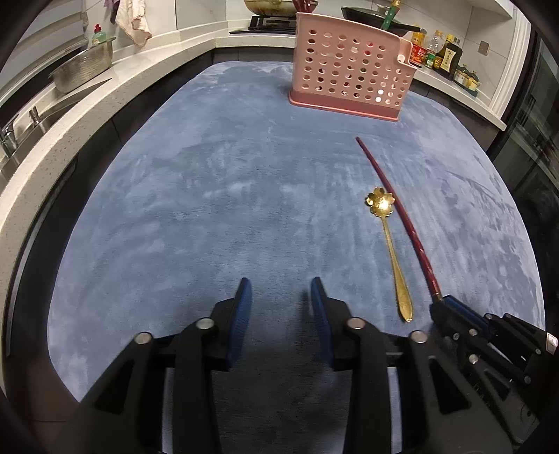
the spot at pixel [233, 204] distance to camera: 0.18 meters
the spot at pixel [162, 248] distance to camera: 0.15 meters
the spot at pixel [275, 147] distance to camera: 0.22 meters
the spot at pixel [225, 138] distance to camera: 0.23 meters
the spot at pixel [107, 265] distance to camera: 0.14 meters
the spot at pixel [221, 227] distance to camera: 0.17 meters
